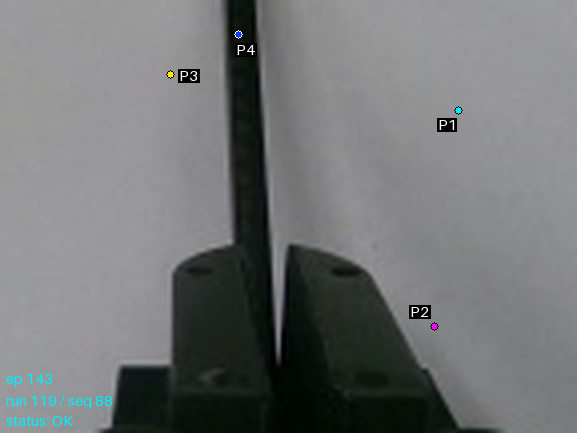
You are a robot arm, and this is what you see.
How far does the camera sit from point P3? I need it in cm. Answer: The camera is 16.4 cm from point P3.
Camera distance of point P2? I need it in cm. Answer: Estimated at 14.2 cm.
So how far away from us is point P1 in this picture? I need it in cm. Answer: About 16.1 cm from the camera.
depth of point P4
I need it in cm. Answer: I'd estimate 15.9 cm.
